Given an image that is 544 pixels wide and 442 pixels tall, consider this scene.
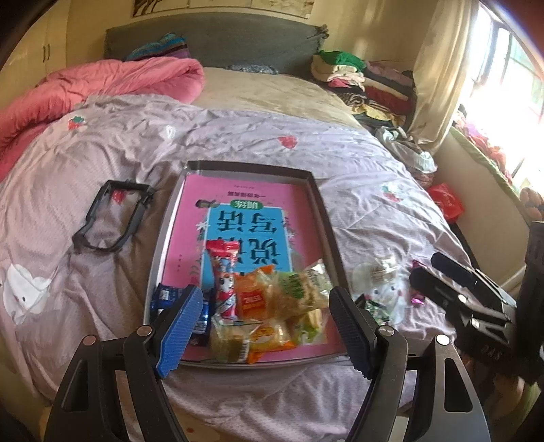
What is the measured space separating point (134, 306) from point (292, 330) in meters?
0.18

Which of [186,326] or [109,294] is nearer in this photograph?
[186,326]

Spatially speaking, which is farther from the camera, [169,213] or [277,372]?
[169,213]

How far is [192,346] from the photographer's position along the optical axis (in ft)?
0.61

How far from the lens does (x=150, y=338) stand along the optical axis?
0.07 meters

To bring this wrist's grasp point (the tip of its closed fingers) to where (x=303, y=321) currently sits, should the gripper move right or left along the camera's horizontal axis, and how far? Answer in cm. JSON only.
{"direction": "right", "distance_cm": 3.7}

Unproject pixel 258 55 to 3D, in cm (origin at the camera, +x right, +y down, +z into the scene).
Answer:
(-8.6, -159.0, 138.4)

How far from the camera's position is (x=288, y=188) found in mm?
363

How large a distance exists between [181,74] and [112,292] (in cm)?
90.7

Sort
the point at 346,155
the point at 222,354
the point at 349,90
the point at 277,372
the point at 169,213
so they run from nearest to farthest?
the point at 222,354, the point at 277,372, the point at 169,213, the point at 346,155, the point at 349,90

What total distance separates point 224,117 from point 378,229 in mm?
497

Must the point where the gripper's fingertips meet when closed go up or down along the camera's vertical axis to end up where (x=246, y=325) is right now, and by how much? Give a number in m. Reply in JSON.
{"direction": "down", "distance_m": 0.050}

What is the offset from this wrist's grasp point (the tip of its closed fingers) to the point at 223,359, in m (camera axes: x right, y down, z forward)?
(-0.041, 0.084, 0.037)

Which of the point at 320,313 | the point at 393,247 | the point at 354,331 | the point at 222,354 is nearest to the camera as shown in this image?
the point at 354,331

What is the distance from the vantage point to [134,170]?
0.32 metres

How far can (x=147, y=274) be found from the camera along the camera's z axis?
0.22 meters

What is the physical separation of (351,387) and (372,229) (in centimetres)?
25.0

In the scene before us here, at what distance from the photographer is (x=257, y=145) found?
46.1 cm

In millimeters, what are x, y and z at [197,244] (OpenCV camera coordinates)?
(-93, 15, 265)

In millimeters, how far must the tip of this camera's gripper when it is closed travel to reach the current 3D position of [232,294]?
84

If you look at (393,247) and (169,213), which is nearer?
(169,213)

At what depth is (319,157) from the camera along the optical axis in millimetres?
465

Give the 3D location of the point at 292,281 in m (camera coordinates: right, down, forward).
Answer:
(0.024, 0.048, 0.203)

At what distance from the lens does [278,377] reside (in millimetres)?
183

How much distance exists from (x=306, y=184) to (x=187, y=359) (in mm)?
328

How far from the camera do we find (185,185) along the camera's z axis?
1.048ft

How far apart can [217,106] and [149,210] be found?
1.856 feet
